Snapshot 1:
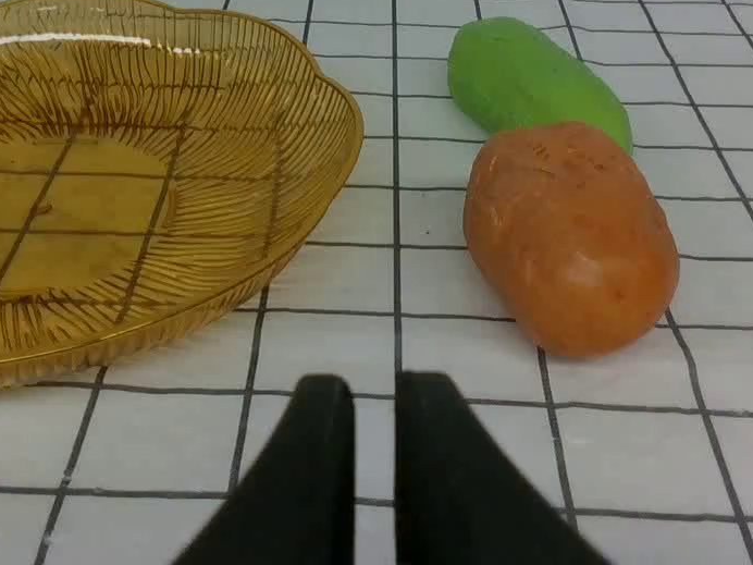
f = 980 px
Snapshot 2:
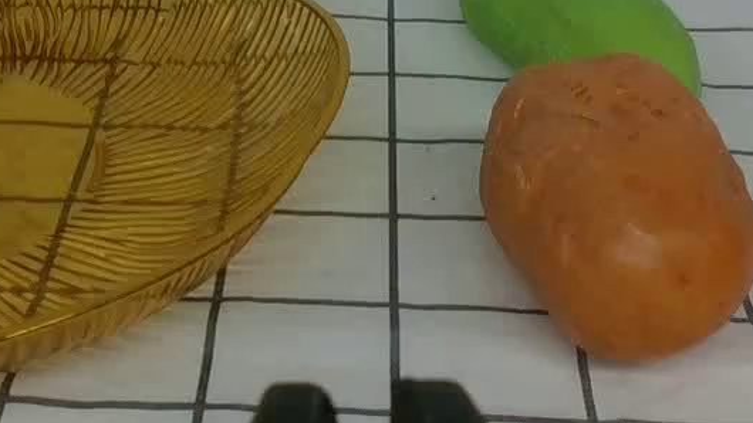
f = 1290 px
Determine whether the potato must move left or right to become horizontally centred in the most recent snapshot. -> left
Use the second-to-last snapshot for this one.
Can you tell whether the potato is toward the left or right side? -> right
